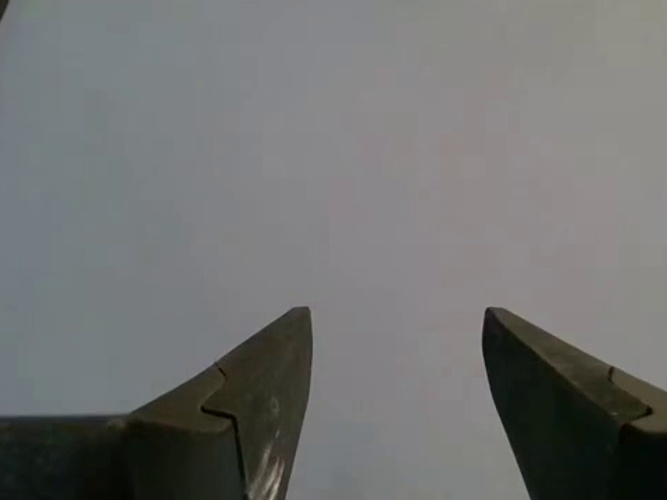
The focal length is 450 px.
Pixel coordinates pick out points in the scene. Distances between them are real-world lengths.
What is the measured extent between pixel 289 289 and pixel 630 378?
19.5 centimetres

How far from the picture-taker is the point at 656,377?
0.217m

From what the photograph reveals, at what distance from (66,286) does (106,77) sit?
0.172 meters

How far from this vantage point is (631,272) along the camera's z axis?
24.5 cm

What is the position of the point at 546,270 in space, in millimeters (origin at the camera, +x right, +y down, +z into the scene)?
(121, 11, 248)

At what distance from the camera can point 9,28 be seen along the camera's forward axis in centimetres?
37.3

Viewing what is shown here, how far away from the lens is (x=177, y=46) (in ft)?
1.162

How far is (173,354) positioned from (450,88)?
0.255m

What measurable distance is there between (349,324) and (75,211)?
183 millimetres

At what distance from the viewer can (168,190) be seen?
0.940ft

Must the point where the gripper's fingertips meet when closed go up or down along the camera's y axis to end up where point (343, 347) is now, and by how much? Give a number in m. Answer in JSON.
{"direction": "down", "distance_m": 0.032}

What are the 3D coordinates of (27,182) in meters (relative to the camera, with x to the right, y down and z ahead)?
(-0.194, -0.043, 0.294)

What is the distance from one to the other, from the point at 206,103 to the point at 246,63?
4.8 cm

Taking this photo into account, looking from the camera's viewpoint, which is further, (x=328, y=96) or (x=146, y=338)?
(x=328, y=96)

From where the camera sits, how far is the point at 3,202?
287 millimetres

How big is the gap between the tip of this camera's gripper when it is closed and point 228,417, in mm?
58

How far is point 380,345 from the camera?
23.2 cm

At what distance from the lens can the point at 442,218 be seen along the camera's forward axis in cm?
26.7

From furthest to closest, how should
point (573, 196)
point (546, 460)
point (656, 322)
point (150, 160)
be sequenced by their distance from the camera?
point (150, 160)
point (573, 196)
point (656, 322)
point (546, 460)

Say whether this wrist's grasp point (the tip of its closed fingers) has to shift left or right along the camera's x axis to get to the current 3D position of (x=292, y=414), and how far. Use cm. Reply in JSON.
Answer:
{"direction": "left", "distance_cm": 2.4}

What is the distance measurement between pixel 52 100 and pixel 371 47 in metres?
0.237

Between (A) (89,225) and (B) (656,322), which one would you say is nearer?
(B) (656,322)

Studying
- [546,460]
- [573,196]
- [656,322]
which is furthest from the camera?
[573,196]

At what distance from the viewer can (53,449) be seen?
1.40 inches

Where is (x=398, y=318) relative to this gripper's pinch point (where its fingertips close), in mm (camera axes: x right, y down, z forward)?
(18, 18, 130)

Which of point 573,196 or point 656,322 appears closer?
point 656,322

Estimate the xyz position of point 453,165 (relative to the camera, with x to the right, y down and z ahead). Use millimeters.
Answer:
(78, -54, 286)
